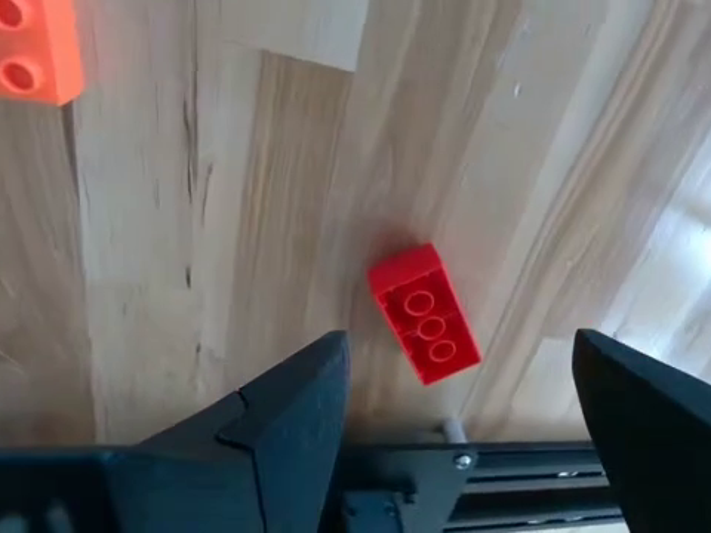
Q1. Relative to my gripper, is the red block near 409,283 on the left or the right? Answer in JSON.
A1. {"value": "left"}

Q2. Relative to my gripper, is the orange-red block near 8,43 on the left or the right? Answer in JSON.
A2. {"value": "left"}

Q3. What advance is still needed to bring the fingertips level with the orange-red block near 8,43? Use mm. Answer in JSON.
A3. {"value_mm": 44}

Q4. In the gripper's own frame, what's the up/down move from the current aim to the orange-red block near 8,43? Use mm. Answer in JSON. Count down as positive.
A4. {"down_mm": -67}

